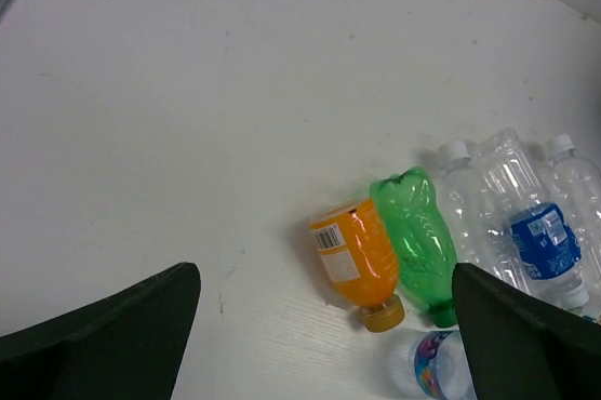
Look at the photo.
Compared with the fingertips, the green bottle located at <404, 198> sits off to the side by 0.063 m right.
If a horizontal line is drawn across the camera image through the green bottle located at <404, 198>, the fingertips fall below it.
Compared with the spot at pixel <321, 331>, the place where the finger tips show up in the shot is higher.
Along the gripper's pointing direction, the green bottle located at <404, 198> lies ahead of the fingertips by 0.177 m.
